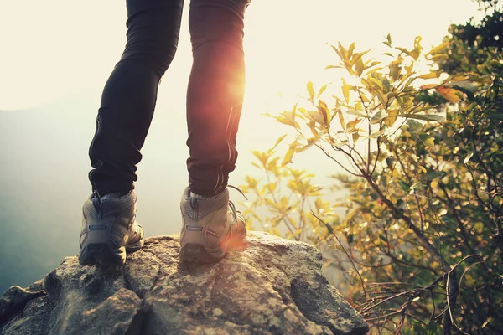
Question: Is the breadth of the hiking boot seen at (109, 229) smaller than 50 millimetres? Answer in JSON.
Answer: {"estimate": false}

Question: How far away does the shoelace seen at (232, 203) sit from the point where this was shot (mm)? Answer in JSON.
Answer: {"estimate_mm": 903}

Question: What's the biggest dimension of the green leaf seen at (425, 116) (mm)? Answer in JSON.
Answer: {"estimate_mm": 76}

